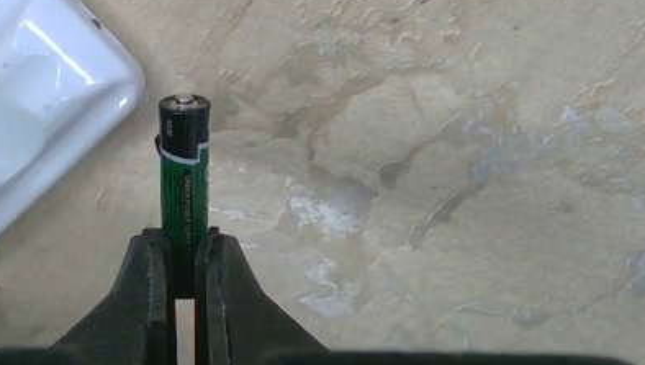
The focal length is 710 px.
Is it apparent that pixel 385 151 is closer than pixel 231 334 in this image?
No

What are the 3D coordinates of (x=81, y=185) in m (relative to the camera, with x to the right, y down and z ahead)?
(-0.075, 0.001, 0.212)

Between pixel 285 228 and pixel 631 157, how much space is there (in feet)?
0.32

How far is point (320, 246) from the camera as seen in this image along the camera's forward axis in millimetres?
221

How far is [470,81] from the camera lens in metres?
0.20

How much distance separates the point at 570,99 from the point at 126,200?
131 millimetres

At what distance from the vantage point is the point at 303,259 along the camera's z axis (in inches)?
8.77

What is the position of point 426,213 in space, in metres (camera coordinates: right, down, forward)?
(0.029, 0.009, 0.218)

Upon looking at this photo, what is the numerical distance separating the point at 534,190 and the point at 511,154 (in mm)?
13

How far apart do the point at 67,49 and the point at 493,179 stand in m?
0.12

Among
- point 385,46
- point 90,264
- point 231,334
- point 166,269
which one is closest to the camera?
point 231,334

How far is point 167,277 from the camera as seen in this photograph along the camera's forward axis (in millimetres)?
112

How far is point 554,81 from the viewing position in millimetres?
206

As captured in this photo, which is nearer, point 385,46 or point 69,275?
point 385,46

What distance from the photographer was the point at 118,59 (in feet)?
0.60

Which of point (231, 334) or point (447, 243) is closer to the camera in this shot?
point (231, 334)

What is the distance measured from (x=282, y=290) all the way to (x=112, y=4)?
10.2 centimetres

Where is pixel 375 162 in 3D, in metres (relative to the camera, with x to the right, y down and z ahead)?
(0.014, -0.006, 0.213)

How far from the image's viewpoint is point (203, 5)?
19.5 centimetres

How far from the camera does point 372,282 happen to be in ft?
0.74

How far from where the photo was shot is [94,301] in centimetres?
22.7

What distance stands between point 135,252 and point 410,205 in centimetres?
11.0

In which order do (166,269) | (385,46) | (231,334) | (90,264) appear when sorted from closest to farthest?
(231,334) < (166,269) < (385,46) < (90,264)
